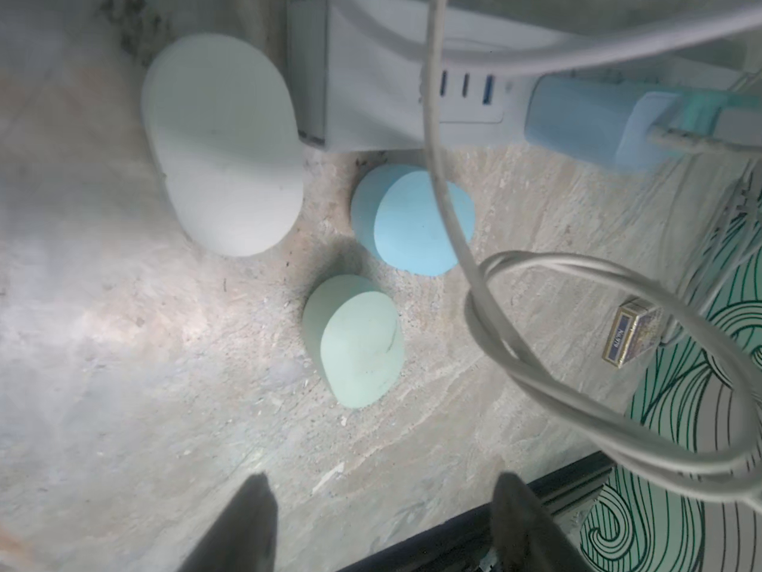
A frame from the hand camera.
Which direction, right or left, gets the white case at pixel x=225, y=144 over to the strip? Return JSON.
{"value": "right"}
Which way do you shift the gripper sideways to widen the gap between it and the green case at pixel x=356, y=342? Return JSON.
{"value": "right"}
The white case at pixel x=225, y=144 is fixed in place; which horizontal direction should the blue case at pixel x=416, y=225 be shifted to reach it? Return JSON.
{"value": "left"}
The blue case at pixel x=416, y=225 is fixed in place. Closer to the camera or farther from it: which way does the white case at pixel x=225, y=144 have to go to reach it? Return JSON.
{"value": "farther"}
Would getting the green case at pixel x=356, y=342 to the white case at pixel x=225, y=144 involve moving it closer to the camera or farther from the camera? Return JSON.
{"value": "closer"}
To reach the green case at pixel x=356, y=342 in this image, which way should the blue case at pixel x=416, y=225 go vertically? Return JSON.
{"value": "down"}
